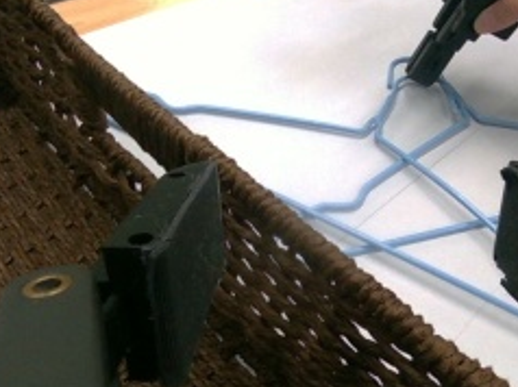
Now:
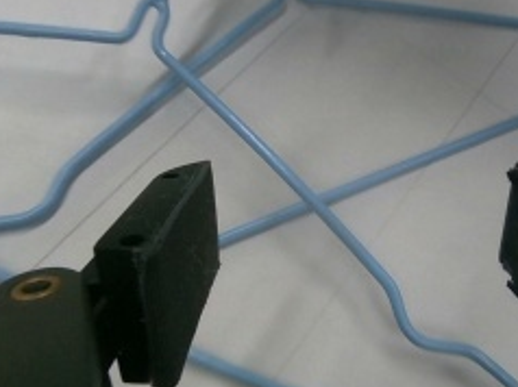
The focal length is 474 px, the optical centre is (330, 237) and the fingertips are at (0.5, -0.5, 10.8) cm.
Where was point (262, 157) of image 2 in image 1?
[458, 196]
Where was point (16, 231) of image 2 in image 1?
[345, 211]
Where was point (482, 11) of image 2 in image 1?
out of view
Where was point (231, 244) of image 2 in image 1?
[441, 236]
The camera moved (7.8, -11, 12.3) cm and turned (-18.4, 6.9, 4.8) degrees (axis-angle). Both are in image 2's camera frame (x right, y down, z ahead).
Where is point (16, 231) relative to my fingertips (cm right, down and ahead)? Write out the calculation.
In image 1: (345, 211)
Lens distortion: small
Corrected for the turn = (345, 211) rotated by (18.4, -6.9, -4.8) degrees = (277, 51)
Disparity in x = 277 - 16 = 261 px
Pixels from centre = 277 - 330 = -53 px
Depth = (focal length * move right - pixels from centre * move ahead) / disparity = (474 * 7.8 - (-53) * 12.3) / 261 = (3697.2 - (-651.9)) / 261 = 4349.1 / 261 = 16.7 cm
Right of the camera = (x - centre x) * depth / focal length = (16 - 330) * 16.7 / 474 = -11.1 cm
Down from the camera = (y - centre y) * depth / focal length = (231 - 237) * 16.7 / 474 = -0.2 cm
Offset = (right, down, depth) - fingertips = (-11.1, -0.2, 16.7) - (0.5, -0.5, 10.8) = (-11.6, 0.3, 5.9) cm
Between the fingers? no
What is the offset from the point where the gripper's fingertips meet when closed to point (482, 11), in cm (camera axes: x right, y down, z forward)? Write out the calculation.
In image 1: out of view, so can't triangulate
Depth: about 25.7 cm
Right of the camera = (x - centre x) * depth / focal length = (482 - 330) * 25.7 / 474 = 8.2 cm
Down from the camera = (y - centre y) * depth / focal length = (11 - 237) * 25.7 / 474 = -12.3 cm
Offset = (right, down, depth) - fingertips = (8.2, -12.3, 25.7) - (0.5, -0.5, 10.8) = (7.7, -11.8, 14.9) cm
Between the fingers? no
